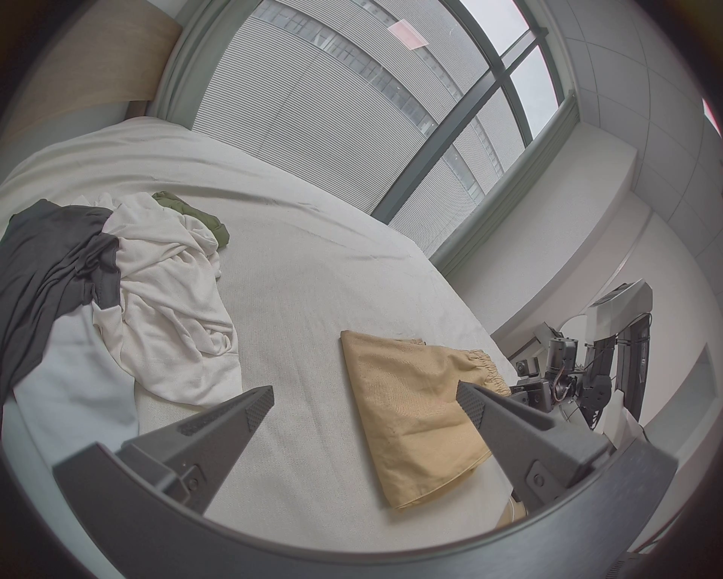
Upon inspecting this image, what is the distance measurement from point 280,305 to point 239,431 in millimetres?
240

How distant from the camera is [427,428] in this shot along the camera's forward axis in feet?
0.659

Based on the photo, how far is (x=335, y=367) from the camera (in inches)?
10.41

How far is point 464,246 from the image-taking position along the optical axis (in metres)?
1.739

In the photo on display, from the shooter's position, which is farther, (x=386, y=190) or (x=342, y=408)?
(x=386, y=190)

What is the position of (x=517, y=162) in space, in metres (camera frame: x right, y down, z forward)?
(1.445, -1.167, 1.279)

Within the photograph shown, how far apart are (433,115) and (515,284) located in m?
1.565

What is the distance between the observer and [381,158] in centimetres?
116.8

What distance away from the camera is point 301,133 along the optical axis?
0.891 meters

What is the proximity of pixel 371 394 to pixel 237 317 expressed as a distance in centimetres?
19.7

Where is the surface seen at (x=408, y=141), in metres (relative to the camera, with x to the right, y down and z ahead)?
(0.336, -1.029, 1.138)

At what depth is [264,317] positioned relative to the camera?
0.250 metres

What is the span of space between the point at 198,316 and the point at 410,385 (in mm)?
272

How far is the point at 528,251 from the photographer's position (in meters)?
1.460

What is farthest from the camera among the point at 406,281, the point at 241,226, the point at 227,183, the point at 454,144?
the point at 454,144

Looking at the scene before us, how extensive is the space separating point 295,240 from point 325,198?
1.866 ft

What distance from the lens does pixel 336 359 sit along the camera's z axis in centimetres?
27.5

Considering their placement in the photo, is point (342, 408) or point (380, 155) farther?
point (380, 155)

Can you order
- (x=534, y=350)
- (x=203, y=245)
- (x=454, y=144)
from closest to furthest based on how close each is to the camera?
1. (x=203, y=245)
2. (x=454, y=144)
3. (x=534, y=350)

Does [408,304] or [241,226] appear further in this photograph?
[408,304]

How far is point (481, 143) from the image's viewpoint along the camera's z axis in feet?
3.798

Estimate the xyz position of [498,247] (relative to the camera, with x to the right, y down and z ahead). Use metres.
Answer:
(1.372, -0.422, 1.667)

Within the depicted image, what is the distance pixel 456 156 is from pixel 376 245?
3.750 feet
